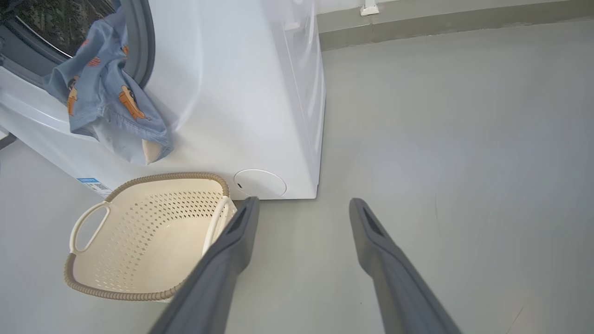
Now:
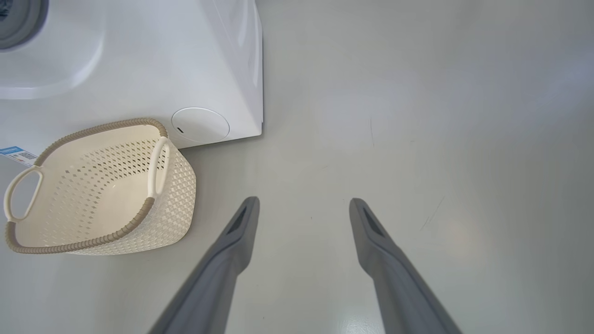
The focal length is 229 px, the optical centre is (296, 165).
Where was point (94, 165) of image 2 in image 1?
[156, 205]
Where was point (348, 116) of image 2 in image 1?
[409, 191]
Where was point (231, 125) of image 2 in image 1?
[288, 186]
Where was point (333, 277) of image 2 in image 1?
out of view
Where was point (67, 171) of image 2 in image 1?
[131, 209]
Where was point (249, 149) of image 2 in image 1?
[301, 211]
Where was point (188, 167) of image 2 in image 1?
hidden
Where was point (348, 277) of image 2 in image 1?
out of view
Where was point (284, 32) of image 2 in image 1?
[345, 95]
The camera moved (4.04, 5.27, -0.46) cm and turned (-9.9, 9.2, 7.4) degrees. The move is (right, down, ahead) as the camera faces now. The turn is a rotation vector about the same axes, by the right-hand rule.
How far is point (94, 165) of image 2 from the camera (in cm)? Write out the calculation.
In image 1: (156, 205)
Lens distortion: too large to triangulate
Depth ≈ 47.6 cm
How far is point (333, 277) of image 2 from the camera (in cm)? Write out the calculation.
In image 1: out of view, so can't triangulate
Depth ≈ 36.1 cm
